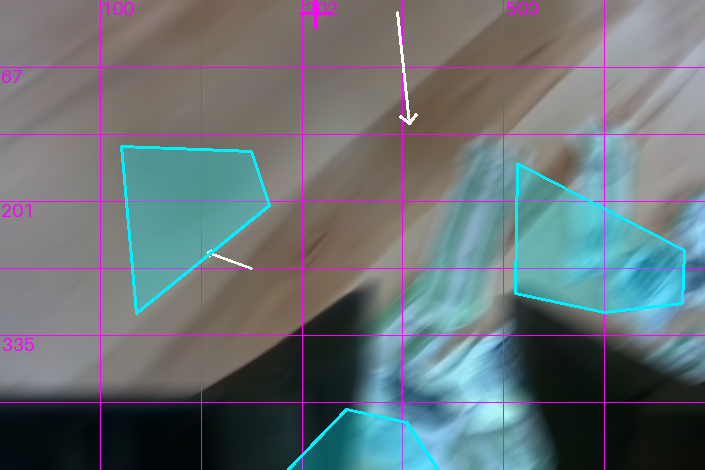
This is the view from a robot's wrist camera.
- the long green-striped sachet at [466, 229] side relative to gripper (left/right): Right.
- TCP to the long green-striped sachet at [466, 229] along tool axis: 0.089 meters.
